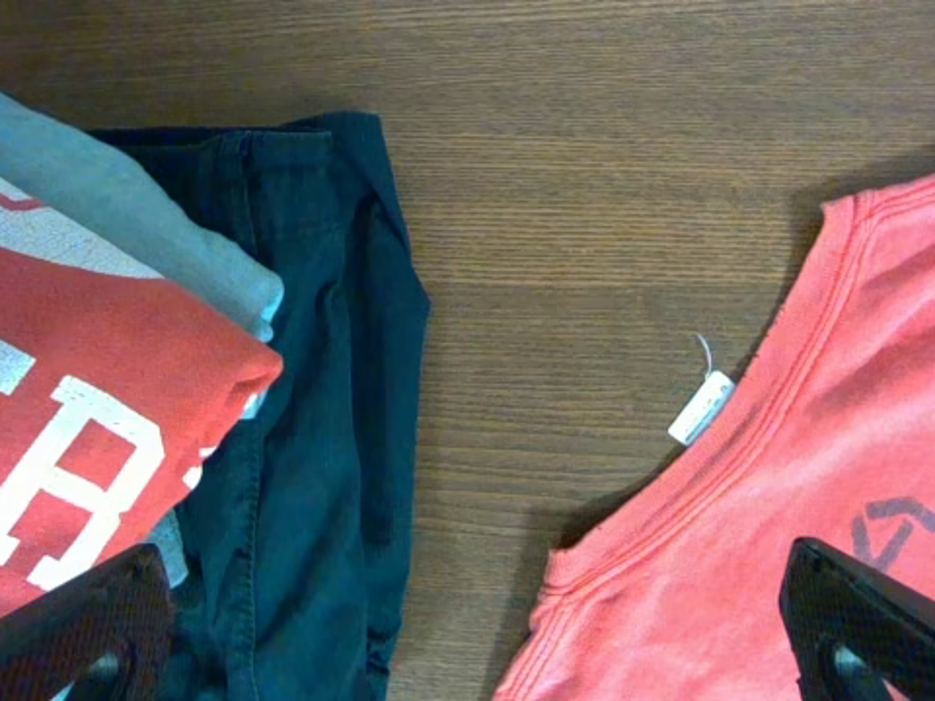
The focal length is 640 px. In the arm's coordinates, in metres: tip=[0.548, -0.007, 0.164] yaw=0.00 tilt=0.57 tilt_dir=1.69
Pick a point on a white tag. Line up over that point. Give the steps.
White tag: at (700, 407)
Where the gripper would land: (510, 478)
Gap right in the image ≈ 0.078 m
Gap up in the image ≈ 0.030 m
Image right, in the arm's axes = (cos(yaw), sin(yaw)) = (cos(0.00), sin(0.00)) = (1.000, 0.000)
Image up, in the arm's axes = (-sin(yaw), cos(yaw)) = (0.000, 1.000)
Move = gap right · image right + gap up · image up = 0.078 · (1.000, 0.000) + 0.030 · (0.000, 1.000) = (0.078, 0.030) m
Target = tip + move = (0.548, -0.007) + (0.078, 0.030) = (0.626, 0.023) m
Distance to move = √(0.078² + 0.030²) = 0.084 m
Lined up before moving (within 0.02 m)? 0.084 ≥ 0.02, so no
